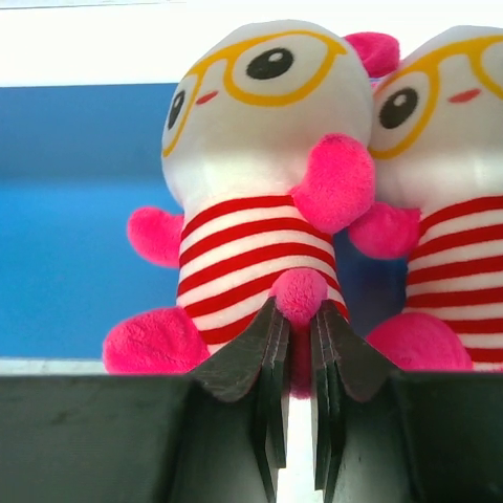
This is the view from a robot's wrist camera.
Hey, the gripper's getting a bit close to the toy at column 496, row 125 — which way should it scoot sideways to line up?
[A] right
[B] left
[A] right
Please indicate whether the gripper jaws are to the right or left of the twin at column 465, row 168 in the image.
[A] right
[B] left
[B] left
